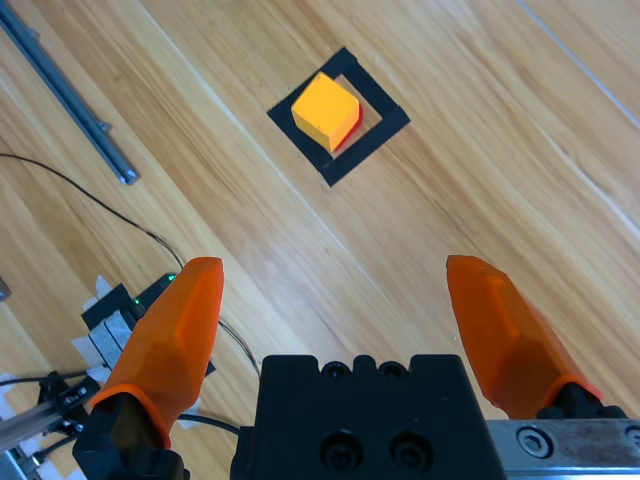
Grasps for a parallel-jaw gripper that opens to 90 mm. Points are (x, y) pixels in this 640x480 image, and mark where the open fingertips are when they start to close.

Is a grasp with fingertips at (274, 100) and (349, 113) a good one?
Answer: No

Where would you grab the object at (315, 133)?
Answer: [[296, 86], [352, 148]]

